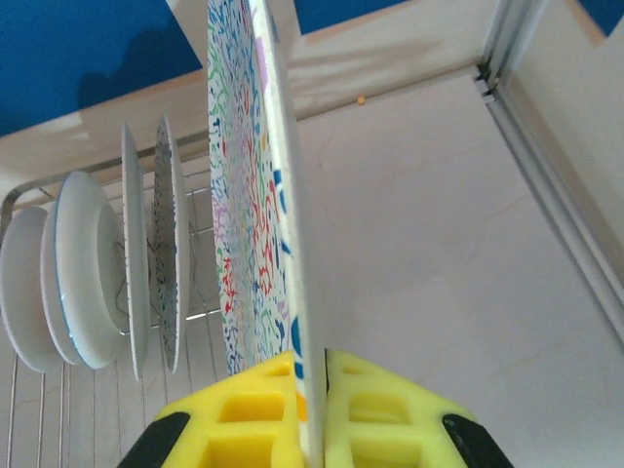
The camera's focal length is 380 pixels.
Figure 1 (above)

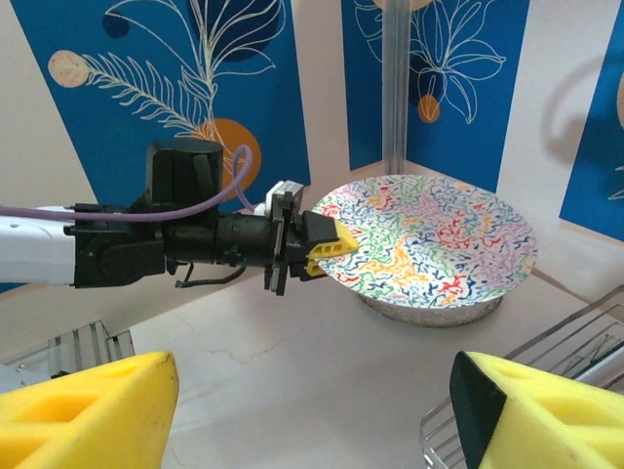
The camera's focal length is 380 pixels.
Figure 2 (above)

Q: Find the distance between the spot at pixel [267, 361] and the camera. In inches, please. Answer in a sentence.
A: It's roughly 24.1 inches from the lens.
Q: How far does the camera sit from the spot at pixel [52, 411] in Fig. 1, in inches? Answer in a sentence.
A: It's about 18.4 inches away.
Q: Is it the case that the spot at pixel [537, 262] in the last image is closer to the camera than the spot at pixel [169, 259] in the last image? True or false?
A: False.
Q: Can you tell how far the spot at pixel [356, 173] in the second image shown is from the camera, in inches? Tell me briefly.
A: Around 36.2 inches.
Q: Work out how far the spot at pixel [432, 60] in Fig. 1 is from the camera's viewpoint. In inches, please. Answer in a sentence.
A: That's 21.3 inches.
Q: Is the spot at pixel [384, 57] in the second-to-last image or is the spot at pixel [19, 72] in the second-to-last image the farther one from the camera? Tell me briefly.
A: Farther: the spot at pixel [384, 57] in the second-to-last image
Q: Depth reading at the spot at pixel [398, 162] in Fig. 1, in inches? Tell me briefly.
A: Roughly 20.3 inches from the viewpoint.
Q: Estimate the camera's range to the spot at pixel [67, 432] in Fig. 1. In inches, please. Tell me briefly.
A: Roughly 17.9 inches from the viewpoint.
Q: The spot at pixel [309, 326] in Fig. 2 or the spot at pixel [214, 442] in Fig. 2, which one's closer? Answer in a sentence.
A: The spot at pixel [214, 442] in Fig. 2 is closer to the camera.
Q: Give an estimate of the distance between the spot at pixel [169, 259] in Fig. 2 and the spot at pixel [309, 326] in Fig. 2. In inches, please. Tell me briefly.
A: About 13.6 inches, straight-line.
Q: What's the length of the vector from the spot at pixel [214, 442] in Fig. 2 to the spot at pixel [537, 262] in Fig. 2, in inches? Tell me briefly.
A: approx 25.2 inches
